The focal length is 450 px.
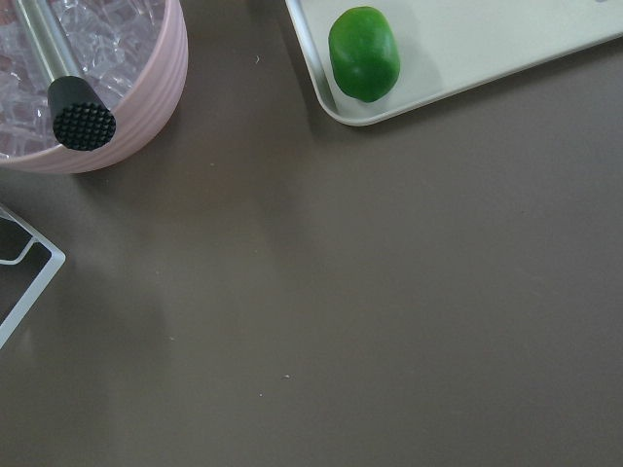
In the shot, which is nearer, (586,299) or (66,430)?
(586,299)

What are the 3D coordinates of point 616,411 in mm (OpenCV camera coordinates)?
(184, 106, 272)

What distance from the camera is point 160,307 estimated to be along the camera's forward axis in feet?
1.119

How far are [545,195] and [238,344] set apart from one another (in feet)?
0.780

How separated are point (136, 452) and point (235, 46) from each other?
0.327 metres

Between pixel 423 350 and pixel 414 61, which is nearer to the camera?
pixel 423 350

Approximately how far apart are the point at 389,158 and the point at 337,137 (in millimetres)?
44

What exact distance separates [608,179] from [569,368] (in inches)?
5.07

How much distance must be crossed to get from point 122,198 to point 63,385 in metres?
0.150

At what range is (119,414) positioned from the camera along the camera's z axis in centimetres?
32.7

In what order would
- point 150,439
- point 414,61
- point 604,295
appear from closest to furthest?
1. point 604,295
2. point 150,439
3. point 414,61

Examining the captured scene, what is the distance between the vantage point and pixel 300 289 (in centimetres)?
32.5

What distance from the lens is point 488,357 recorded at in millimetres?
292

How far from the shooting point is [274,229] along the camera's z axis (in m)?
0.339

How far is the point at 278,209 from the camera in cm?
34.2

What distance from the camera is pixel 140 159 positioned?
1.232 ft

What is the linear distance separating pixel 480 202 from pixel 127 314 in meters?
0.273

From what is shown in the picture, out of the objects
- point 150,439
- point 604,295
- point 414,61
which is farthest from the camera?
point 414,61

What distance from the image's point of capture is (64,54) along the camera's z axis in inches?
10.87

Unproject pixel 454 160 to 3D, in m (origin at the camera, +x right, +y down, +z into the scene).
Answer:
(0.102, -0.055, 0.327)

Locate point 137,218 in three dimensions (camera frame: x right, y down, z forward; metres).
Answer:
(-0.139, -0.014, 0.363)

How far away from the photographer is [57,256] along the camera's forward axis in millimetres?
361

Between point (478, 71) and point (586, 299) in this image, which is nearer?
point (586, 299)
